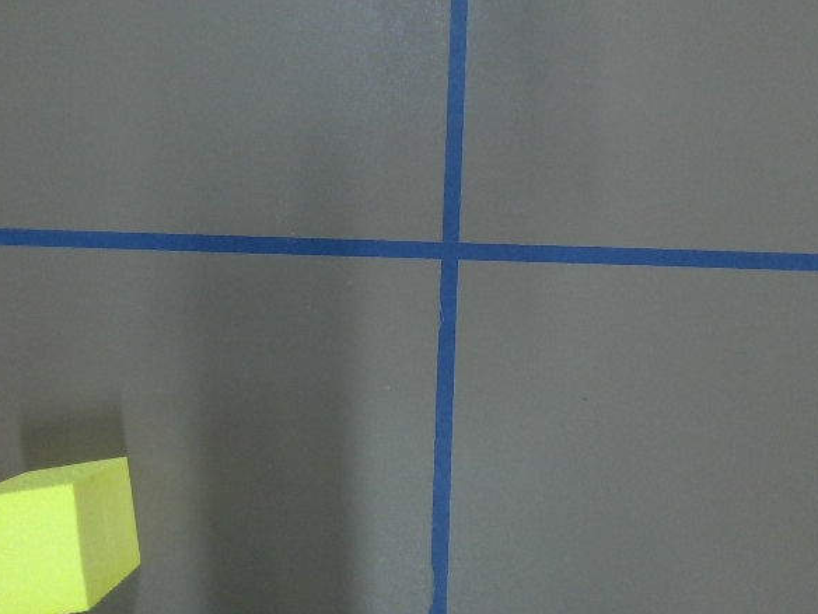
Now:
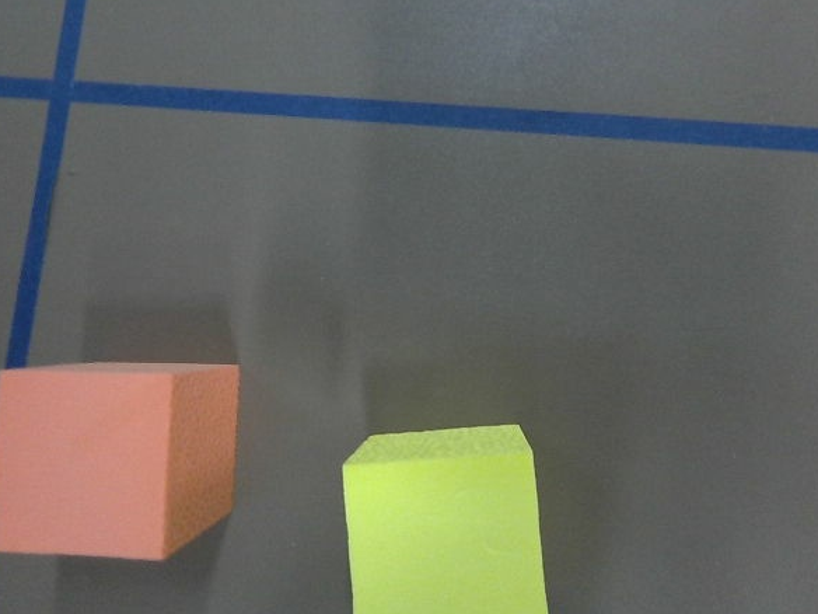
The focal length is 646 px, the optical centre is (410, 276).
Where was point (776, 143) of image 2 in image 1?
[296, 251]
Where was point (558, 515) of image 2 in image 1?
[158, 516]
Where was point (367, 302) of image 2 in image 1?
[20, 377]
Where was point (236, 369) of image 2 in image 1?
out of view
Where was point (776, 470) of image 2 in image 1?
[301, 474]
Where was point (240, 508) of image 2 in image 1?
out of view
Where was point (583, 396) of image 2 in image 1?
[172, 433]
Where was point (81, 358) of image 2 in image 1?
out of view
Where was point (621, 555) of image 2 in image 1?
[201, 539]
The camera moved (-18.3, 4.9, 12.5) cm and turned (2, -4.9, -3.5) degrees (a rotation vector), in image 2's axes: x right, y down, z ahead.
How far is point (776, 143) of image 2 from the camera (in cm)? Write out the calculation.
Same point in image 1: (296, 251)
Lens distortion: small
With the camera's turn undone = (296, 251) rotated by (-2, 4.9, 3.5) degrees = (353, 269)
Disparity in x = 353 − 776 = -423 px
Pixels from centre = 353 − 410 = -57 px
Depth = (focal length × move right − pixels from centre × move ahead) ÷ disparity = (646 × (-18.3) − (-57) × 12.5) ÷ (-423) = (-11821.8 − (-712.5)) ÷ (-423) = -11109.3 ÷ (-423) = 26.3 cm
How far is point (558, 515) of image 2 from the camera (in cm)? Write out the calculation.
Same point in image 1: (158, 516)
Lens distortion: small
With the camera's turn undone = (158, 516) rotated by (-2, 4.9, 3.5) degrees = (202, 520)
Disparity in x = 202 − 558 = -356 px
Pixels from centre = 202 − 410 = -208 px
Depth = (focal length × move right − pixels from centre × move ahead) ÷ disparity = (646 × (-18.3) − (-208) × 12.5) ÷ (-356) = (-11821.8 − (-2600)) ÷ (-356) = -9221.8 ÷ (-356) = 25.9 cm
